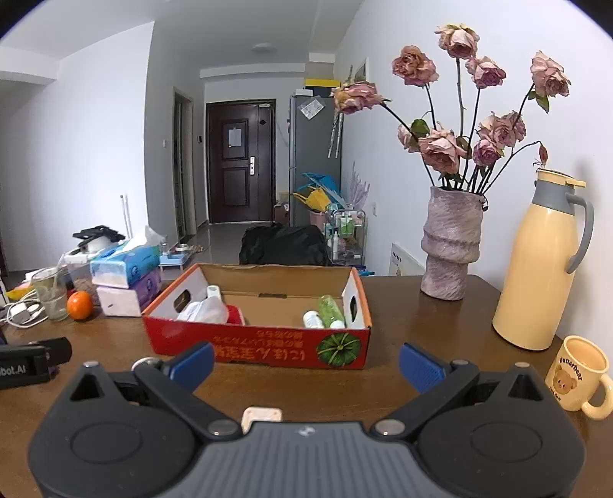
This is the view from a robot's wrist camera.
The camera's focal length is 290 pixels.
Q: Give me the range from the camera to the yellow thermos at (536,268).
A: 36.5 centimeters.
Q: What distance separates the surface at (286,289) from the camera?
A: 59.6 centimeters.
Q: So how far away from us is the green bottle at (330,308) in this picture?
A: 49.6 centimeters.
